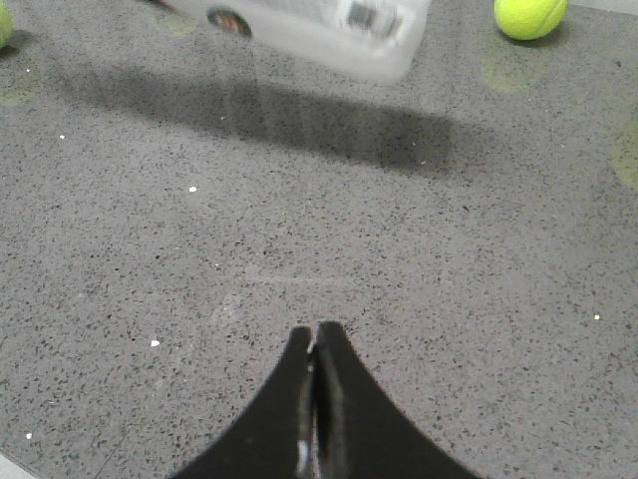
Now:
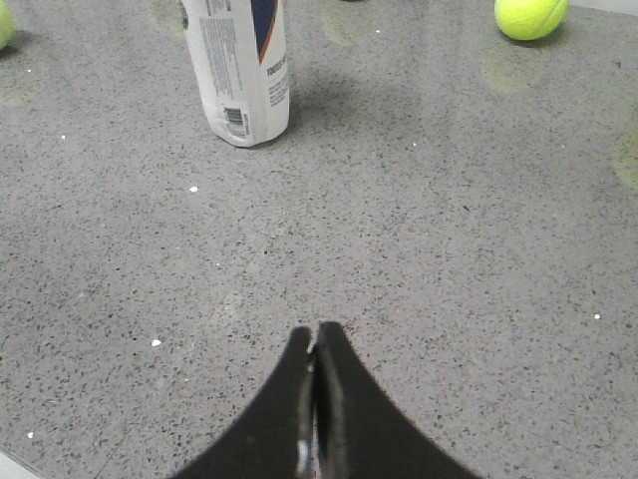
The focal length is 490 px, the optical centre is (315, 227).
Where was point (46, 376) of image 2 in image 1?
[44, 377]
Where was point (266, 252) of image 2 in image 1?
[265, 253]
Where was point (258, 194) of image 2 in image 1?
[257, 194]
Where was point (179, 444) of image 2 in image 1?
[178, 445]
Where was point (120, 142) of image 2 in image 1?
[118, 142]
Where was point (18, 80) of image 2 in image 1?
[17, 79]
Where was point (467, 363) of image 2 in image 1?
[466, 364]
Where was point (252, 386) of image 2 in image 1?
[251, 387]
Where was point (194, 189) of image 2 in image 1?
[193, 189]
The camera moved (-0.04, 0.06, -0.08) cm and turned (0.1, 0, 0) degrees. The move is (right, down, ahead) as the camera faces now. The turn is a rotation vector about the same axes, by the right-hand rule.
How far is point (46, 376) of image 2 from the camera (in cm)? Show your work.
In image 1: (44, 377)
Lens distortion: small
Without the rotation = (44, 377) rotated by (-0.1, 0, 0) degrees = (44, 378)
Parallax in x = 44 − 46 = -2 px, too small to triangulate
Estimated depth ≈ 29.2 cm
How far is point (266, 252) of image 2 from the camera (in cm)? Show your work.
In image 1: (265, 253)
Lens distortion: small
Without the rotation = (265, 253) rotated by (-0.1, 0, 0) degrees = (265, 254)
Parallax in y = 254 − 252 = 2 px, too small to triangulate
Estimated depth ≈ 34.7 cm
